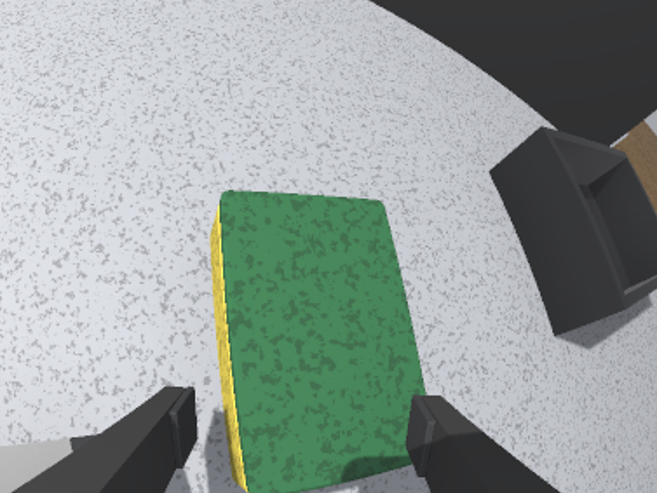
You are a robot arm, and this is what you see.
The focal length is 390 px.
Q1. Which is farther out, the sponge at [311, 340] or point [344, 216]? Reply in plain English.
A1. Between the sponge at [311, 340] and point [344, 216], the more distant from the lens is point [344, 216].

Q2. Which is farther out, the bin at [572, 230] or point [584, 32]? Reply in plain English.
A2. Between the bin at [572, 230] and point [584, 32], the more distant from the lens is point [584, 32].

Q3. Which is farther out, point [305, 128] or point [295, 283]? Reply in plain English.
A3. Between point [305, 128] and point [295, 283], the more distant from the lens is point [305, 128].

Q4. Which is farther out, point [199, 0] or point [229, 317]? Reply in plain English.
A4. Between point [199, 0] and point [229, 317], the more distant from the lens is point [199, 0].

